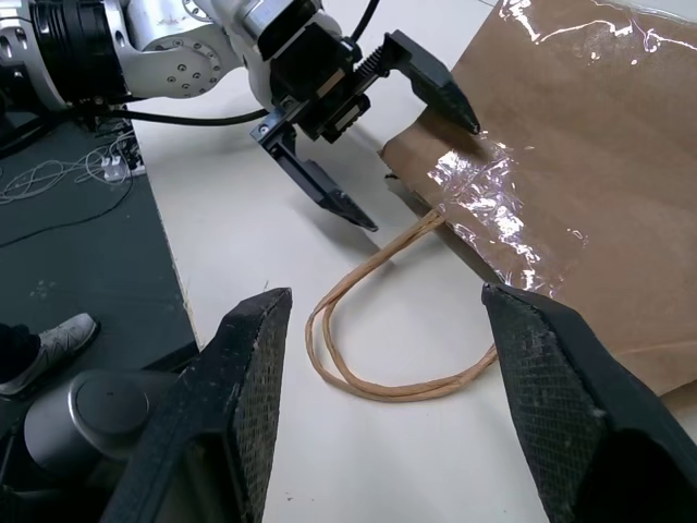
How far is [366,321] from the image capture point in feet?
0.732

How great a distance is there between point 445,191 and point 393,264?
0.050 metres

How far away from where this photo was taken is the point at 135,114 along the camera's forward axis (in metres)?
0.314

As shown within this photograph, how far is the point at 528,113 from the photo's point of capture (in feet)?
0.741

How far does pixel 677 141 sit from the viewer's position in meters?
0.184

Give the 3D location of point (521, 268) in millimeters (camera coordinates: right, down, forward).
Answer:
(85, 4, 206)

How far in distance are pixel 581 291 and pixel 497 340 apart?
0.114 m

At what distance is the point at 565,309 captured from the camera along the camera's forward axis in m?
0.077

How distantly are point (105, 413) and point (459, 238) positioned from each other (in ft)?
0.964

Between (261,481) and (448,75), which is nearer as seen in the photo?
(261,481)

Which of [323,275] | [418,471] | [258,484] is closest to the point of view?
[258,484]

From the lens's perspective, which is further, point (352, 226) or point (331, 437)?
point (352, 226)

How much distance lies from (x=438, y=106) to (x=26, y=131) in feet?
0.848

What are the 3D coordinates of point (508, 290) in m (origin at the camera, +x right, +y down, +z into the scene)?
(0.036, 0.006, 0.095)

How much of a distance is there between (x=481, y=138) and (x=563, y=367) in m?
0.197

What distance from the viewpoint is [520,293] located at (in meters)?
0.090

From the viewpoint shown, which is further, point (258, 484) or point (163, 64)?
point (163, 64)

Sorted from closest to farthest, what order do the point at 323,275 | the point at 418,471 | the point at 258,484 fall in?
the point at 258,484, the point at 418,471, the point at 323,275

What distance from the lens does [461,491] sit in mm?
169

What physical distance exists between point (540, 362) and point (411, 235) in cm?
16.9

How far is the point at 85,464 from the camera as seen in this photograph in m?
0.315

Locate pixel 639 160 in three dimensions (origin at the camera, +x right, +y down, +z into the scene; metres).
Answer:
(0.133, -0.045, 0.192)

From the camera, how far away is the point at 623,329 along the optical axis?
0.561 feet
